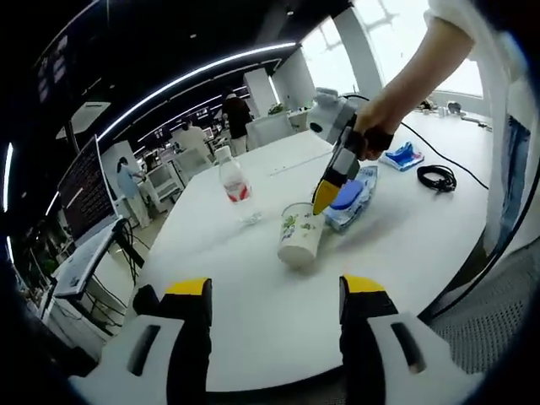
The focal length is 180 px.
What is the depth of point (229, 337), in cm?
17.8
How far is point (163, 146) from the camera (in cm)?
294.9
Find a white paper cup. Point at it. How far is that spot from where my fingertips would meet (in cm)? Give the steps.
Where the fingertips would meet: at (272, 269), depth ≈ 12.4 cm
White paper cup: at (300, 225), depth ≈ 24.6 cm
Ahead = object depth − fingertip depth = 24.6 − 12.4 = 12.2 cm
Right of the fingertips ≈ 3.8 cm
Down from the fingertips ≈ -1.6 cm
Total distance = √(ahead² + right² + down²) = √(12.2² + 3.8² + (-1.6)²) = 12.9 cm
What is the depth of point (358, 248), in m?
0.242
